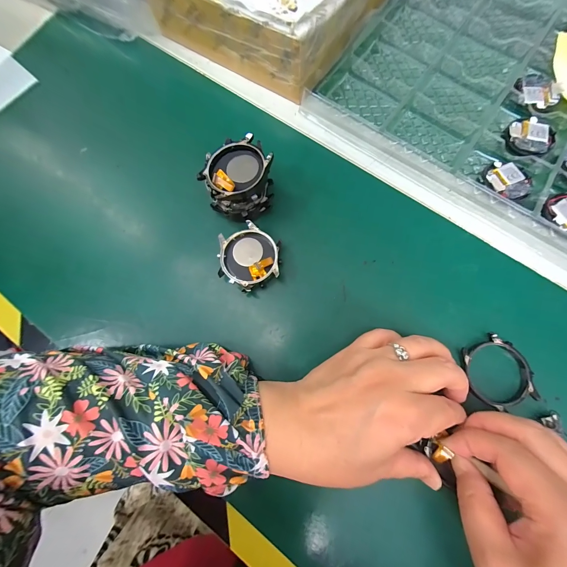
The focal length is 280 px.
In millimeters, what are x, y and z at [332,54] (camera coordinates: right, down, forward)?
(48, -221, 269)

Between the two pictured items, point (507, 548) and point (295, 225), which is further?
point (295, 225)

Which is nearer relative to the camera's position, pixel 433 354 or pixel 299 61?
pixel 433 354

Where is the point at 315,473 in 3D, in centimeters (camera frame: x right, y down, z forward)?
(1.8, 10.7, 15.3)

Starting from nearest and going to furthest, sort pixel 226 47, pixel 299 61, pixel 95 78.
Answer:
1. pixel 299 61
2. pixel 226 47
3. pixel 95 78

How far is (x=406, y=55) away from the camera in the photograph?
289 mm

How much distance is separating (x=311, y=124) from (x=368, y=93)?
6.6 centimetres

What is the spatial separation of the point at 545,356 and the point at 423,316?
0.322 feet

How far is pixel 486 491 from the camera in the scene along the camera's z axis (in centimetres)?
16.0

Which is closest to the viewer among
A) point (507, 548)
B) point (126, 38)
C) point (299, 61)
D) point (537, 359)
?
point (507, 548)

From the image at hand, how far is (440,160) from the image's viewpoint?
0.828 feet

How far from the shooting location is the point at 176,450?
156mm

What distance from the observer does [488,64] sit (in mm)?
286

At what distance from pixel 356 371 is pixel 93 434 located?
153 millimetres

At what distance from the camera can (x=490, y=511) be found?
0.500 ft

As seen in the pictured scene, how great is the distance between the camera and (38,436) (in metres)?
0.145

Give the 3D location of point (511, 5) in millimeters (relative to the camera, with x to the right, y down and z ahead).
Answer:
(251, -305, 302)

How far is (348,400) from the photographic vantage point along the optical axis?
0.161 meters

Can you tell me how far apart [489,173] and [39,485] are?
38.1 cm

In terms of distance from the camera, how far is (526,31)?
0.292 metres

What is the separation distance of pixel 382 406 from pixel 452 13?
0.412 m

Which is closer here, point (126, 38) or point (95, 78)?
point (126, 38)

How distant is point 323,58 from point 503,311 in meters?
0.276
